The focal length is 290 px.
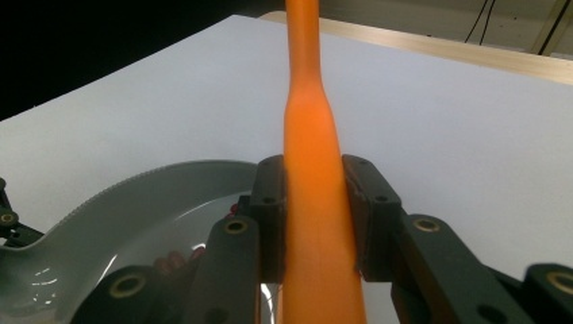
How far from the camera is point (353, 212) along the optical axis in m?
0.088

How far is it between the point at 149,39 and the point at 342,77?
677 mm

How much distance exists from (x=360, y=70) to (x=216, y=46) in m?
0.218

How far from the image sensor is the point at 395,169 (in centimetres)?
22.4

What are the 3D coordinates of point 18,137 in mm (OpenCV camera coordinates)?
(-283, -26, 309)

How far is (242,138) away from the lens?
0.270m

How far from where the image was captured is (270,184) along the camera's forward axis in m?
0.089

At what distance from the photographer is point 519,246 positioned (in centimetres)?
17.1

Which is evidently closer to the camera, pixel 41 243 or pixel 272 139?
pixel 41 243

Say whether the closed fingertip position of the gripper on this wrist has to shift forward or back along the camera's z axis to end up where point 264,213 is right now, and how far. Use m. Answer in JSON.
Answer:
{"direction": "back", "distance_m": 0.035}

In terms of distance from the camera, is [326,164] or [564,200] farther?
[564,200]

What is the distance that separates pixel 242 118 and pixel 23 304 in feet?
0.677

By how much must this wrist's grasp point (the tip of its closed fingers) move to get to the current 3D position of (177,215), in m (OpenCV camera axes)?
(-0.085, 0.031, 0.093)

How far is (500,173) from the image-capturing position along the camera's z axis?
0.211 m

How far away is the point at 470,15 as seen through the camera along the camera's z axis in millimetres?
1127

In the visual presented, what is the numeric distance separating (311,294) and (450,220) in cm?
15.0

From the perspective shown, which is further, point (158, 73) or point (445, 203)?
point (158, 73)

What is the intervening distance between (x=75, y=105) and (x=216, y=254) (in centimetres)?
38.0

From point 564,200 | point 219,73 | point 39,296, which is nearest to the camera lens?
point 39,296

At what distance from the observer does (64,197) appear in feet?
0.784

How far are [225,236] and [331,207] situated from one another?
37mm

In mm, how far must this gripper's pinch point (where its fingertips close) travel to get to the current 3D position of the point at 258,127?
174

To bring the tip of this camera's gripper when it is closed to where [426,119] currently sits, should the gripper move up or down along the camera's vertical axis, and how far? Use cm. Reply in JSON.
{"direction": "up", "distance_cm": 4.4}

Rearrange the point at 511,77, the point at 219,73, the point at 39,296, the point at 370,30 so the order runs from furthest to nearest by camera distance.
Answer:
the point at 370,30 → the point at 219,73 → the point at 511,77 → the point at 39,296

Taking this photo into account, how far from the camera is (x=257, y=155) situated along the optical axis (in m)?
0.251

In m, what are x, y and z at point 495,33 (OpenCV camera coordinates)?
(0.821, -0.505, 1.143)

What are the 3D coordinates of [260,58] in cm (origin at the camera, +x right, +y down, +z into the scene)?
(-3.4, -13.5, 38.6)
